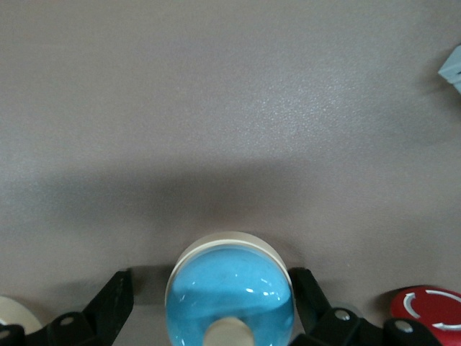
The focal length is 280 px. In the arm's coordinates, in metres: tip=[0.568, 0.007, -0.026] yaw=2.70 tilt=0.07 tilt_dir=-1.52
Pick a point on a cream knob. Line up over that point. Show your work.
Cream knob: pixel (229, 334)
Going straight down, the gripper lands at: (213, 275)
Offset right in the image ≈ 0.011 m
Offset up in the image ≈ 0.001 m
Image right, in the arm's axes = (cos(yaw), sin(yaw)) = (cos(2.70), sin(2.70)) = (-0.904, 0.427)
Image up, in the arm's axes = (-sin(yaw), cos(yaw)) = (-0.427, -0.904)
Move = offset right * image right + offset up * image up = 0.011 * (-0.904, 0.427) + 0.001 * (-0.427, -0.904) = (-0.010, 0.004) m
New position = tip + move = (0.568, 0.007) + (-0.010, 0.004) = (0.558, 0.011) m
Length of the move = sqrt((-0.010)^2 + 0.004^2) = 0.011 m
Lined up to begin with (within 0.02 m)? 0.011 < 0.02, so yes
